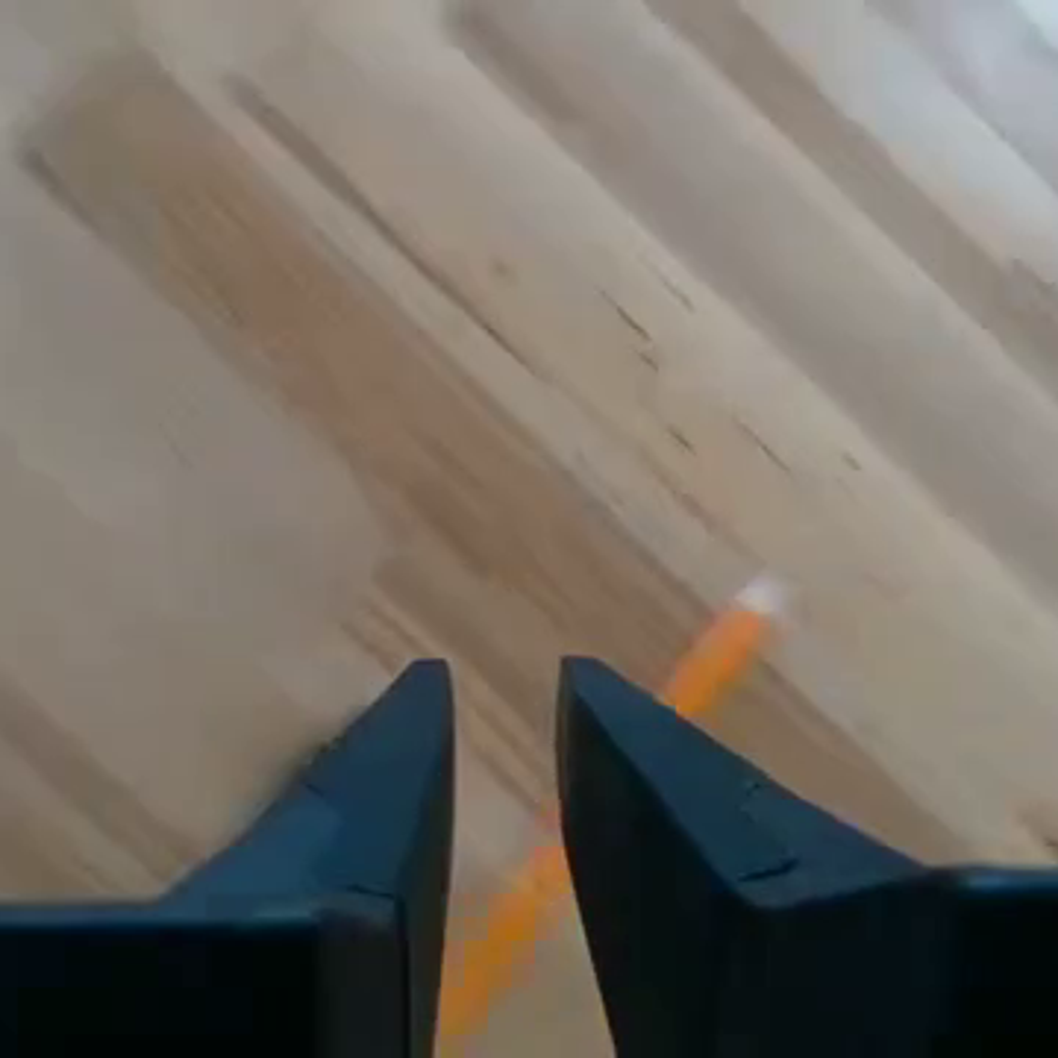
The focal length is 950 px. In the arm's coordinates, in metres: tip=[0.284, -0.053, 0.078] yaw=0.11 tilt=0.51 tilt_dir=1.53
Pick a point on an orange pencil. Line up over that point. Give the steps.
Orange pencil: pixel (483, 965)
Where the gripper would land: (418, 685)
Gap right in the image: about 0.014 m
Gap up in the image: about -0.058 m
Image right, in the arm's axes = (cos(yaw), sin(yaw)) = (cos(0.11), sin(0.11)) = (0.994, 0.110)
Image up, in the arm's axes = (-sin(yaw), cos(yaw)) = (-0.110, 0.994)
Move = gap right * image right + gap up * image up = 0.014 * (0.994, 0.110) + (-0.058) * (-0.110, 0.994) = (0.020, -0.056) m
Target = tip + move = (0.284, -0.053) + (0.020, -0.056) = (0.304, -0.109) m
Distance to move = sqrt(0.020^2 + (-0.056)^2) = 0.059 m
Lined up already (within 0.02 m)? 0.059 >= 0.02, so no
